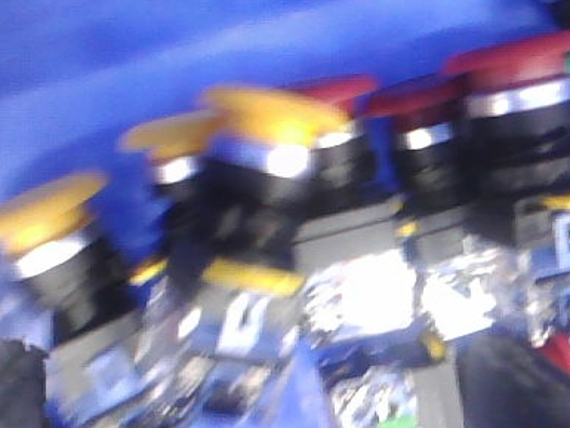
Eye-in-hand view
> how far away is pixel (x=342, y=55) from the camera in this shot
~23.8cm
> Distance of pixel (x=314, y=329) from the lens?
~22.1cm
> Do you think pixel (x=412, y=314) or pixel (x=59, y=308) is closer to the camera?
pixel (x=59, y=308)
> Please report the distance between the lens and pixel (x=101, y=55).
~22.3cm
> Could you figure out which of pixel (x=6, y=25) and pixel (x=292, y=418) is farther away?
pixel (x=292, y=418)
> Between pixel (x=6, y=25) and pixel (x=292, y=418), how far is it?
~16.0cm
